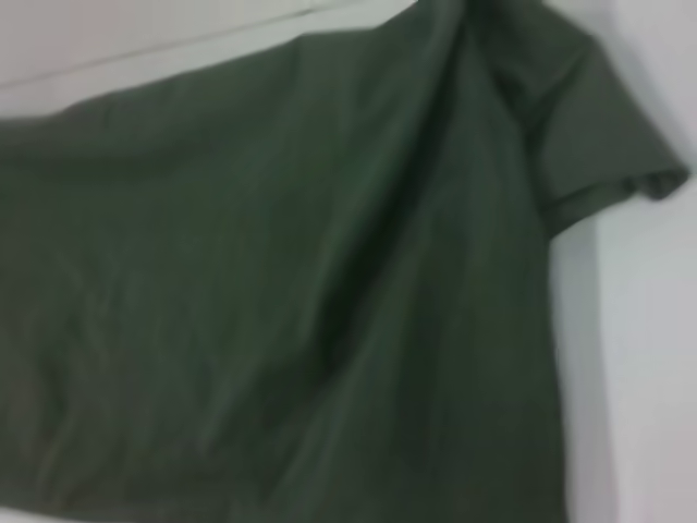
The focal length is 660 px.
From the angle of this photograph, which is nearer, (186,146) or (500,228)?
(500,228)

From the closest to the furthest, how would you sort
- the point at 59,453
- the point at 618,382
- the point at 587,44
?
1. the point at 618,382
2. the point at 587,44
3. the point at 59,453

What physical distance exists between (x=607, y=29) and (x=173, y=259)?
255 mm

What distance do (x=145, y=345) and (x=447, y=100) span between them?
20.4 centimetres

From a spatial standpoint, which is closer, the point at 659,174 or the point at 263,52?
the point at 659,174

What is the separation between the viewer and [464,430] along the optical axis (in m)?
0.268

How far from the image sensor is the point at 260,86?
1.204 ft

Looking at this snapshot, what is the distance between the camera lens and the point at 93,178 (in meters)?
0.434

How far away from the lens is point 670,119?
0.945 feet

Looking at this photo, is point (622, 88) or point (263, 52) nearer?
point (622, 88)

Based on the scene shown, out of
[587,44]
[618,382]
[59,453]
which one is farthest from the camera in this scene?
[59,453]

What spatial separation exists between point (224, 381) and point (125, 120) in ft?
0.615

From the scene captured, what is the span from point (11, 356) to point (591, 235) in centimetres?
33.8

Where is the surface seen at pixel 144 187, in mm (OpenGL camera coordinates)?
(-130, 47, -409)

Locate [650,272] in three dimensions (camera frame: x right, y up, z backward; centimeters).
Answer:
(11.8, -0.4, -26.6)

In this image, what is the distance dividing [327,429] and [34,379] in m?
0.197

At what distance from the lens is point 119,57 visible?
49.2 cm

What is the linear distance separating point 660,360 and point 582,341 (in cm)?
2.9

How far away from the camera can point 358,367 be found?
0.953 ft

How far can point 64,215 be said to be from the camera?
432 mm

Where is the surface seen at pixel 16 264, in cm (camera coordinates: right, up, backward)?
(-22.0, 0.0, -43.4)

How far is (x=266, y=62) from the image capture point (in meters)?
0.361

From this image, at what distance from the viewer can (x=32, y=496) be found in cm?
35.3
